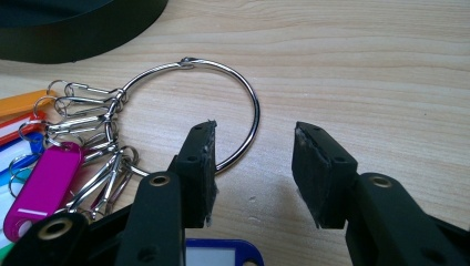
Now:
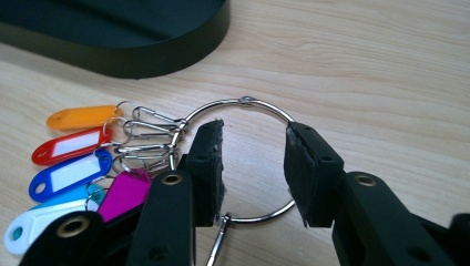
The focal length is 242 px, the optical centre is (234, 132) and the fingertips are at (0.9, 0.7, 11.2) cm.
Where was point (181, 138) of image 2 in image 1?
[119, 109]
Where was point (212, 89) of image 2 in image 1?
[152, 58]
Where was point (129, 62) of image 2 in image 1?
[57, 42]
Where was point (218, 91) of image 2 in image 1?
[159, 59]
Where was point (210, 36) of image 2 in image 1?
[146, 10]
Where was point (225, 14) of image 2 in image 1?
out of view
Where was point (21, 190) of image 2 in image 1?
out of view
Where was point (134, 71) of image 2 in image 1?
[68, 52]
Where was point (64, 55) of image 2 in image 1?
out of view
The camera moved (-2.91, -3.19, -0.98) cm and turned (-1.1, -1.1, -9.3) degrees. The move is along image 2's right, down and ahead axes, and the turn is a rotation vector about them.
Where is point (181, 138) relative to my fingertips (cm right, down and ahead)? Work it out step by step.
In image 1: (119, 109)
Lens distortion: small
Without the rotation = (119, 109) rotated by (1.1, 1.1, 9.3) degrees = (130, 87)
Shift in x = 130 − 181 = -51 px
Pixels from centre = 130 − 234 = -104 px
Depth = (focal length × move right − pixels from centre × move ahead) / shift = (242 × (-2.91) − (-104) × (-0.98)) / (-51) = (-704.22 − 101.92) / (-51) = -806.14 / (-51) = 15.8 cm
Right of the camera = (x − centre x) × depth / focal length = (181 − 234) × 15.8 / 242 = -3.5 cm
Down from the camera = (y − centre y) × depth / focal length = (138 − 132) × 15.8 / 242 = 0.4 cm
From the fingertips = (right, down, depth) − fingertips = (-3.5, 0.4, 15.8) − (0.9, 0.7, 11.2) = (-4.4, -0.3, 4.6) cm
Between the fingers? no
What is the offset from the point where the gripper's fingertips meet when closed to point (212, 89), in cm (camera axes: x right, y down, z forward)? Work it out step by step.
In image 1: (152, 58)
Lens distortion: small
Without the rotation = (152, 58) rotated by (1.1, 1.1, 9.3) degrees = (170, 41)
Shift in y = 41 − 89 = -48 px
Pixels from centre = 41 − 132 = -91 px
Depth = (focal length × move down − pixels from centre × move ahead) / shift = (242 × (-3.19) − (-91) × (-0.98)) / (-48) = (-771.98 − 89.18) / (-48) = -861.16 / (-48) = 17.9 cm
Right of the camera = (x − centre x) × depth / focal length = (212 − 234) × 17.9 / 242 = -1.6 cm
Down from the camera = (y − centre y) × depth / focal length = (89 − 132) × 17.9 / 242 = -3.2 cm
From the fingertips = (right, down, depth) − fingertips = (-1.6, -3.2, 17.9) − (0.9, 0.7, 11.2) = (-2.5, -3.9, 6.7) cm
Between the fingers? no
